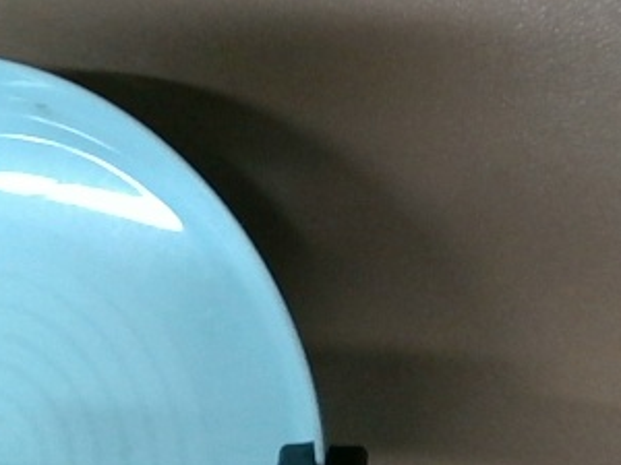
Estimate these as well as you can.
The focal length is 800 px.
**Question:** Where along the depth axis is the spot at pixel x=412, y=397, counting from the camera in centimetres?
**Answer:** 20.2 cm

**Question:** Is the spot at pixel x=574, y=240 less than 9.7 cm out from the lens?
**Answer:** no

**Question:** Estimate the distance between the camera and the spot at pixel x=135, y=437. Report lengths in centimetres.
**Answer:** 18.0 cm

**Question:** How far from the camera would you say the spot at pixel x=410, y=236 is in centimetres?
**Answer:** 19.3 cm

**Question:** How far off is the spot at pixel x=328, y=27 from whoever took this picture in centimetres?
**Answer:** 18.4 cm

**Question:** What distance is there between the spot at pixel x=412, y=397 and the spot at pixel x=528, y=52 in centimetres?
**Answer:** 8.9 cm

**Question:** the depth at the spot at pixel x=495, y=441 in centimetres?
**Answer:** 20.2 cm

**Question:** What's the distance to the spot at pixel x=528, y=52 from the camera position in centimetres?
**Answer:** 17.8 cm

